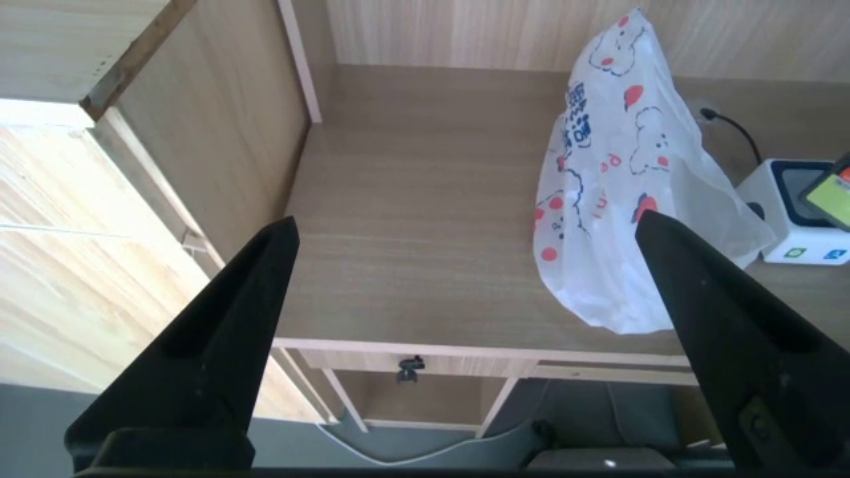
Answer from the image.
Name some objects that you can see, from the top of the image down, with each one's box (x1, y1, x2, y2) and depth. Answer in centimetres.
- wooden cabinet: [275, 0, 850, 436]; 49.1 cm
- wooden cabinet: [0, 0, 340, 422]; 32.1 cm
- white plastic bag: [534, 9, 773, 333]; 44.1 cm
- white electronic device: [736, 159, 850, 266]; 50.6 cm

